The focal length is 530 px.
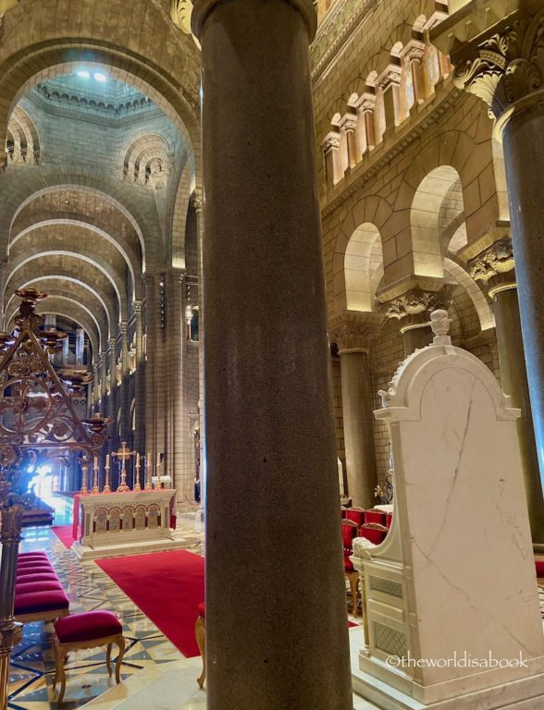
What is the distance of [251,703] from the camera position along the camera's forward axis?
147cm

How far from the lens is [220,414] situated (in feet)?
5.47

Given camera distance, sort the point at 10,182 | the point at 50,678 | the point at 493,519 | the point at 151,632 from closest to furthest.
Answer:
the point at 493,519
the point at 50,678
the point at 151,632
the point at 10,182

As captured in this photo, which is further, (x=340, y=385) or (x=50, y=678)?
(x=340, y=385)

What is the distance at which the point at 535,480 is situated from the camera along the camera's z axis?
5914mm

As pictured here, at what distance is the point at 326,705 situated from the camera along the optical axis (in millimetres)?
1490

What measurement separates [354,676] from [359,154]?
859 cm

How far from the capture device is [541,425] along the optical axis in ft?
11.0

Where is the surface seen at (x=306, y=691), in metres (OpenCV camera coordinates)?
(0.10, 0.93, 1.48)

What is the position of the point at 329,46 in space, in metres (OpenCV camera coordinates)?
(1.08, -5.79, 10.02)

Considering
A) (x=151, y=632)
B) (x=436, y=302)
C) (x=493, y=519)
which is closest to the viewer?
(x=493, y=519)

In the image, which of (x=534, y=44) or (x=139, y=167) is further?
(x=139, y=167)

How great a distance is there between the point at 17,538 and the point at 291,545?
2.22m

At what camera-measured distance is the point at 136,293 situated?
66.1 ft

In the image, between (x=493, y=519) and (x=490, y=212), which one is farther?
(x=490, y=212)

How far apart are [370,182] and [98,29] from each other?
6.28m

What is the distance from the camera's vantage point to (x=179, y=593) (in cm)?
618

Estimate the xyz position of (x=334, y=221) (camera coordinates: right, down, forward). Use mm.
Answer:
(1184, -2535, 10133)

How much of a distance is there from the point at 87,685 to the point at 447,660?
2.45 meters

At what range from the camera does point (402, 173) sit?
813cm

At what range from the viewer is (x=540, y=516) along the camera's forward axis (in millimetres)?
5887

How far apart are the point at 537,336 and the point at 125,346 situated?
2093 cm

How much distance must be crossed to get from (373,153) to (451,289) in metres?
2.70
